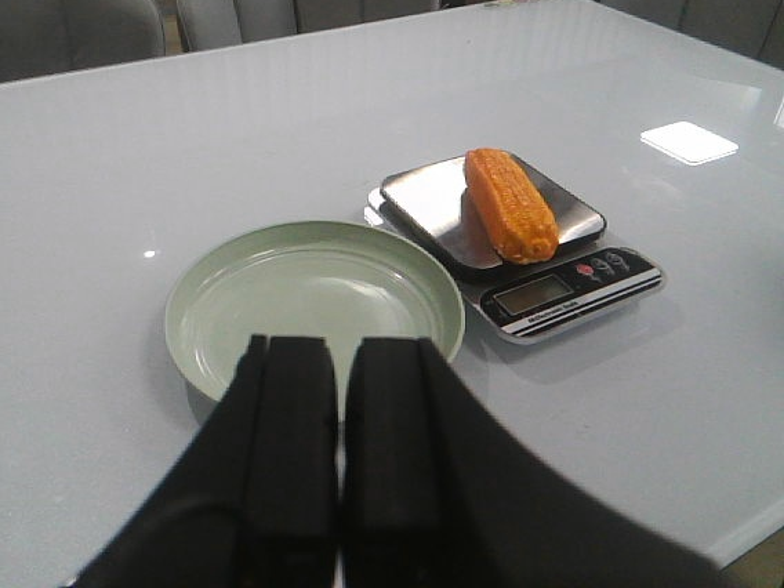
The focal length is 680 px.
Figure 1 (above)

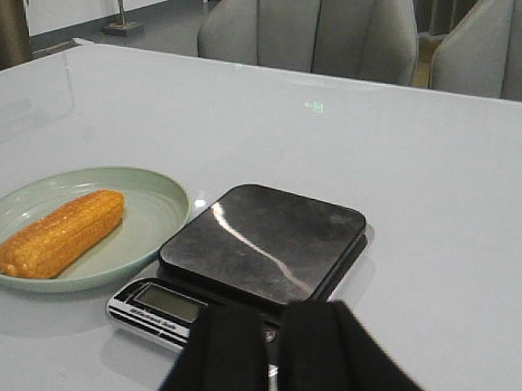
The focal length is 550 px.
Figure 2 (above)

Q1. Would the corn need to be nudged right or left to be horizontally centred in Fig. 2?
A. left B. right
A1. B

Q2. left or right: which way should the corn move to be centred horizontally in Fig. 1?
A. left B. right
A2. A

